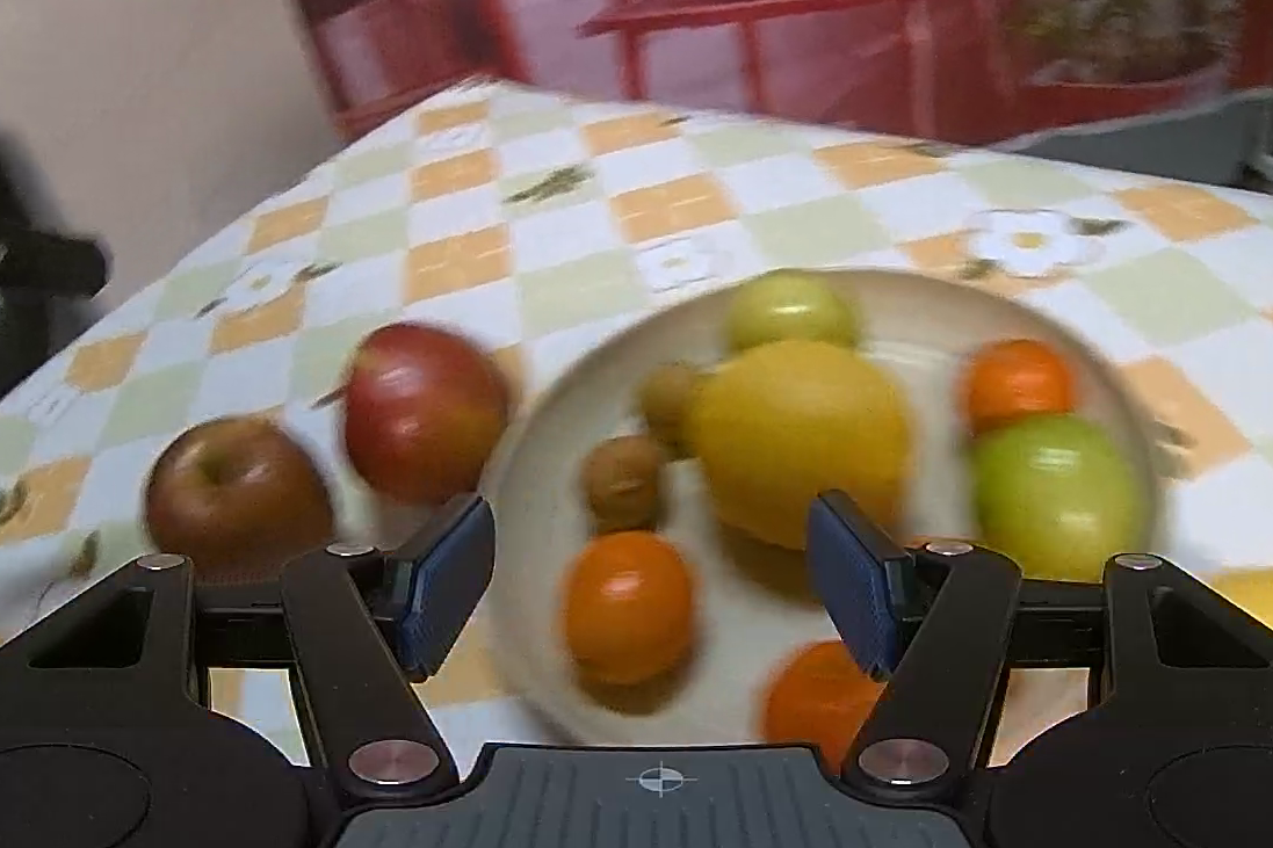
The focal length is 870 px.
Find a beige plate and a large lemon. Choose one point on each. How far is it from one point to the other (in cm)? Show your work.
Beige plate: at (758, 611), depth ≈ 23.0 cm
Large lemon: at (790, 424), depth ≈ 21.6 cm
Difference across the image ≈ 5.6 cm
Depth difference = 23.0 − 21.6 = 1.4 cm
Distance = √(difference across the image² + depth difference²) = √(5.6² + 1.4²) = 5.8 cm
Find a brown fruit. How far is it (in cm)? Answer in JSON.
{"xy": [236, 497], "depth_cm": 23.9}
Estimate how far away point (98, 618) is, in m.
0.07
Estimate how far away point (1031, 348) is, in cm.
24.4
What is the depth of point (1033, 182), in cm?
39.0
